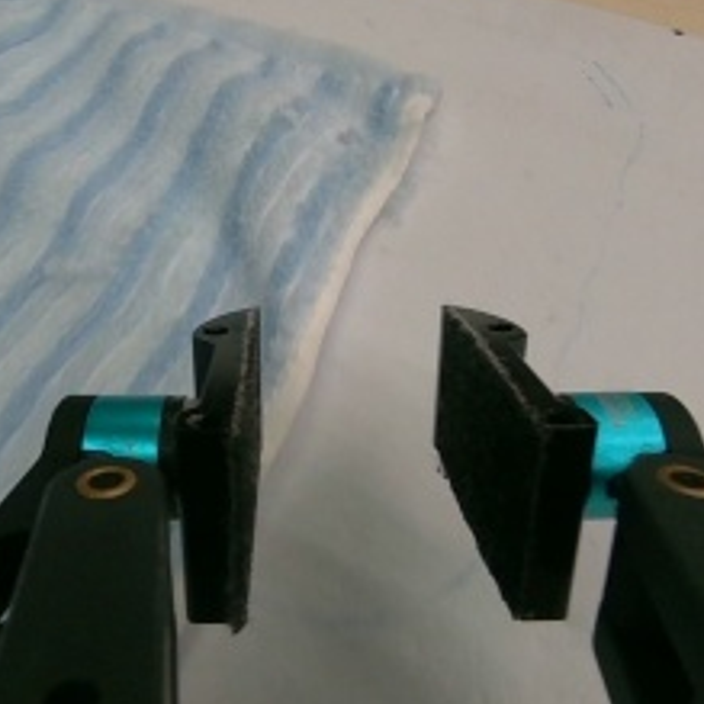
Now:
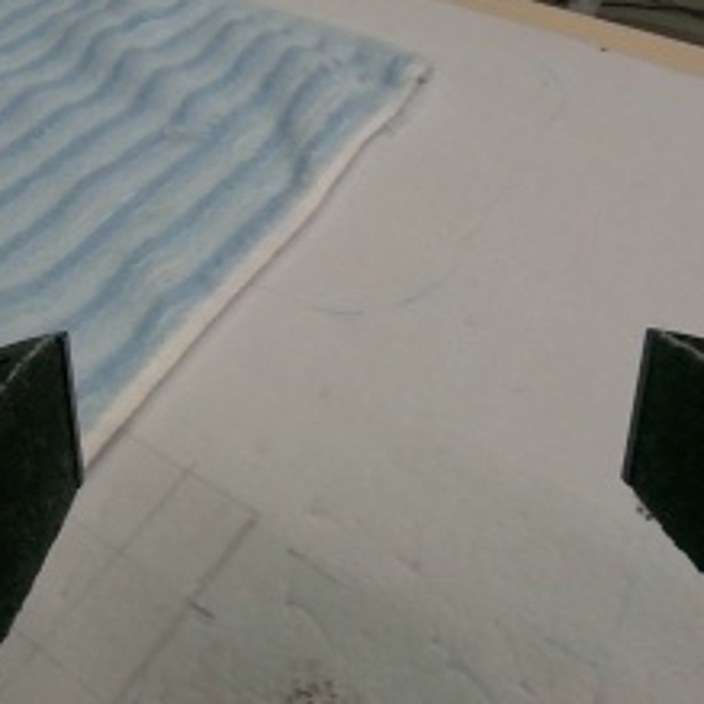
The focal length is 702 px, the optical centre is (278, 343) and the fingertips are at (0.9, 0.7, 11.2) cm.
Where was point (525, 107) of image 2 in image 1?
[587, 150]
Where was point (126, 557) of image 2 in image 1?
out of view
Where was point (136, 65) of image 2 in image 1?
out of view
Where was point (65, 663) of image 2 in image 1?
out of view
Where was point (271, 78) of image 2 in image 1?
[201, 139]
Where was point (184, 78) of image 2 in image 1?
[68, 156]
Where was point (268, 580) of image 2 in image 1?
out of view
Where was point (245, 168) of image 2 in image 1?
[184, 326]
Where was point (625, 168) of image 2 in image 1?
out of view
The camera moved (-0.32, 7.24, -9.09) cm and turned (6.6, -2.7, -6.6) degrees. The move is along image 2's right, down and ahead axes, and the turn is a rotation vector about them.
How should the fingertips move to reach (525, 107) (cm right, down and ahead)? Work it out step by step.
Same point in image 1: (587, 150)
Lens distortion: small
With the camera's turn undone = (587, 150) rotated by (-6.6, 2.7, 6.6) degrees = (636, 269)
Disparity in y = 269 - 107 = 162 px
Pixels from centre = 269 - 343 = -74 px
Depth = (focal length * move down - pixels from centre * move ahead) / disparity = (702 * 7.24 - (-74) * (-9.09)) / 162 = (5082.48 - 672.66) / 162 = 4409.82 / 162 = 27.2 cm
Right of the camera = (x - centre x) * depth / focal length = (525 - 278) * 27.2 / 702 = 9.6 cm
Down from the camera = (y - centre y) * depth / focal length = (107 - 343) * 27.2 / 702 = -9.1 cm
Offset = (right, down, depth) - fingertips = (9.6, -9.1, 27.2) - (0.9, 0.7, 11.2) = (8.7, -9.8, 16.0) cm
If I closed now, would that point be between the fingertips? no
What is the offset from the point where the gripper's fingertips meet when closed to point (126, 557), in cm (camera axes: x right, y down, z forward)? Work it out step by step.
Same point in image 1: out of view, so can't triangulate
Depth by eye ~ 15.0 cm
Right of the camera = (x - centre x) * depth / focal length = (126 - 278) * 15.0 / 702 = -3.2 cm
Down from the camera = (y - centre y) * depth / focal length = (557 - 343) * 15.0 / 702 = 4.6 cm
Offset = (right, down, depth) - fingertips = (-3.2, 4.6, 15.0) - (0.9, 0.7, 11.2) = (-4.1, 3.9, 3.8) cm
If I closed now, would that point be between the fingertips? no
